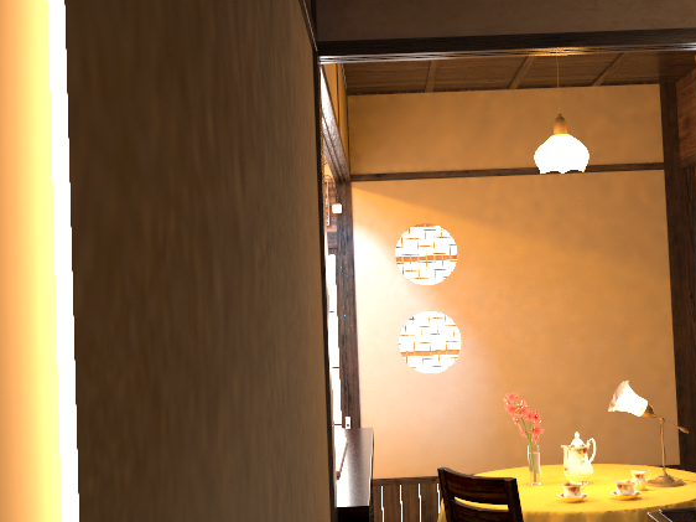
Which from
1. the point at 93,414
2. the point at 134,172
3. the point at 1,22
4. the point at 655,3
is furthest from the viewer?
the point at 655,3

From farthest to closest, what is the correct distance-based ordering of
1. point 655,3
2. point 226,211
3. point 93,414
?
point 655,3
point 226,211
point 93,414

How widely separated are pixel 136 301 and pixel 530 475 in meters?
4.82

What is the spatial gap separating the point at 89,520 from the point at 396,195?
6.81m

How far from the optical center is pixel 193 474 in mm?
1049

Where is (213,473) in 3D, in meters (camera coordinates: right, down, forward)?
(-0.14, 0.22, 1.17)

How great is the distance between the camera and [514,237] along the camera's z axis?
24.3 feet

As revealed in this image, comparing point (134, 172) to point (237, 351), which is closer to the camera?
point (134, 172)

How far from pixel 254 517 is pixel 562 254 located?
241 inches

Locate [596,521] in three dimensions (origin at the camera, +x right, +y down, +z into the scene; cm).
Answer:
(107, 112, 468)

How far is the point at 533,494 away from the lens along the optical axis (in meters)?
5.17

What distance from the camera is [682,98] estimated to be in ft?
23.8

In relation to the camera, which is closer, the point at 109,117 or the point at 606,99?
the point at 109,117

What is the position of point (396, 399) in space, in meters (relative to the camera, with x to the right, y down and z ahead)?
(0.33, 0.93, 7.40)

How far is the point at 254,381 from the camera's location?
1566mm

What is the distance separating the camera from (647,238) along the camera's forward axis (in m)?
7.39

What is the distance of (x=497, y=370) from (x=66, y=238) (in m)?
4.28

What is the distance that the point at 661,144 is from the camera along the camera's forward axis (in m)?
7.40

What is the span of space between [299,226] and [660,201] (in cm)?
532

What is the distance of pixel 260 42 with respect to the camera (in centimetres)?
185

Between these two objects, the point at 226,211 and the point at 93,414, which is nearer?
the point at 93,414

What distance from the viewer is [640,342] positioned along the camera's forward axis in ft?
24.2

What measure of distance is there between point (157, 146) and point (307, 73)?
7.49 ft
